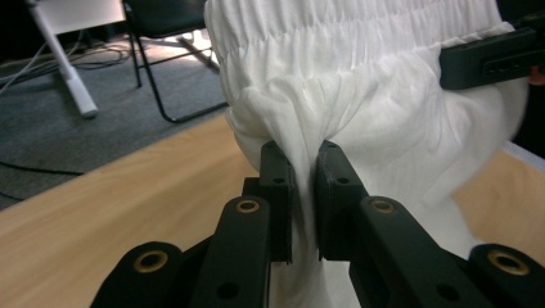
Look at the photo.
In this photo, of the spot at (464, 279) and the spot at (165, 184), the one closer to the camera is the spot at (464, 279).
A string stretched from the spot at (464, 279) to the spot at (165, 184) would measure 347 mm.
The spot at (23, 253) appears at a camera distance of 283 mm.
Measured from the camera, the closer of the spot at (323, 140) and the spot at (217, 159) is the spot at (323, 140).
The Euclidean distance from the spot at (217, 159) to the spot at (323, 140) measures 289 mm.
